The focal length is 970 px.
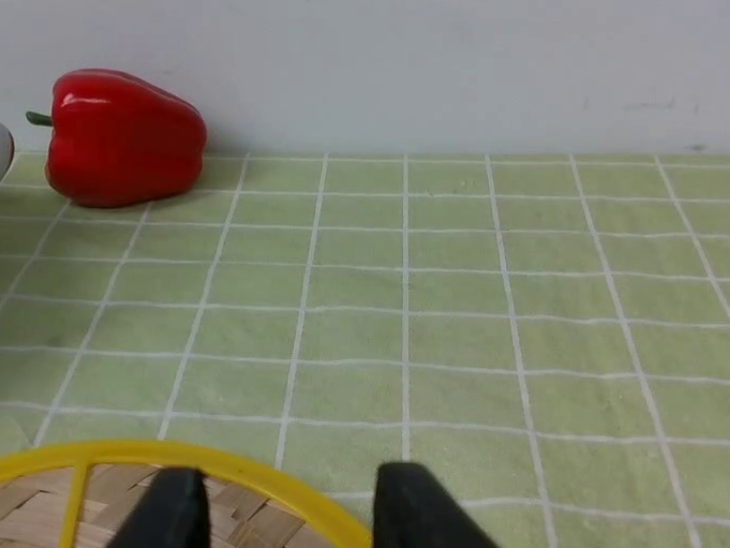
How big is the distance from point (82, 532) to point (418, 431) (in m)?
0.14

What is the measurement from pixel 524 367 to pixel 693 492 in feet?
0.28

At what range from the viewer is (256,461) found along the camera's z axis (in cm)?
36.6

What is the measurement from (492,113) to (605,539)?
1.031 feet

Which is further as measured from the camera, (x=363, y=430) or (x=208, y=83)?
(x=208, y=83)

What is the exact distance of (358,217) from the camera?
538 mm

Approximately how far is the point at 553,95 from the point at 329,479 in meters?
0.31

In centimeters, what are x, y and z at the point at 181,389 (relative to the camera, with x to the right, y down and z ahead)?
(-7.7, 4.9, 40.3)

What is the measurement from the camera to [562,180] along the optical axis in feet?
1.88

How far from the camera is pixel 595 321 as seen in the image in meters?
0.45

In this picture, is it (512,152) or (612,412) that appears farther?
(512,152)

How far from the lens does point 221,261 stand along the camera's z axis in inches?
19.62

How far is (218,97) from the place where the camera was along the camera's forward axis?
58.9 cm

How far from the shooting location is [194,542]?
0.323ft

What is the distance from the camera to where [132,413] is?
1.279 ft

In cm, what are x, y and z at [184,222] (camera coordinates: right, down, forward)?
(-10.0, -2.9, 53.5)

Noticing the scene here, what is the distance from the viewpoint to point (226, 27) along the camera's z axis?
0.56 meters

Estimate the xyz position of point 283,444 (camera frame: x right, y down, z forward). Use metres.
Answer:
(-0.031, 0.066, 0.375)

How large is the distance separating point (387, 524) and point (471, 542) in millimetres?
12

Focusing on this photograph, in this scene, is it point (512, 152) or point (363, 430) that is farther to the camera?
point (512, 152)

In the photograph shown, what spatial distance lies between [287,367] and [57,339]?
0.11 meters
